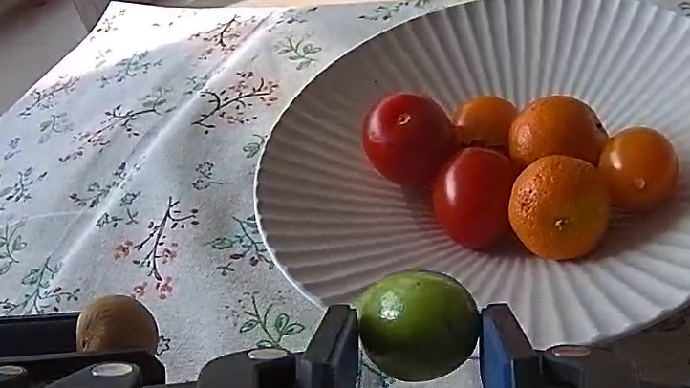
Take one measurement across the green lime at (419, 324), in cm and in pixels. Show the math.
Physical size ≈ 2.2 cm
Edges: (414, 272), (425, 379)
Size in the image = √((425 - 414)² + (379 - 272)²) = 108 px
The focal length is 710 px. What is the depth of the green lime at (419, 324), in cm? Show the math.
Depth = focal length × physical size / size in the image = 710 × 2.2 / 108 = 14.5 cm
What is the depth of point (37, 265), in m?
0.337
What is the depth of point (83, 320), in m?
0.180
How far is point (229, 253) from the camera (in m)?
0.308
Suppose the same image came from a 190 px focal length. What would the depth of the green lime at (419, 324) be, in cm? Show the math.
Depth = focal length × physical size / size in the image = 190 × 2.2 / 108 = 3.9 cm
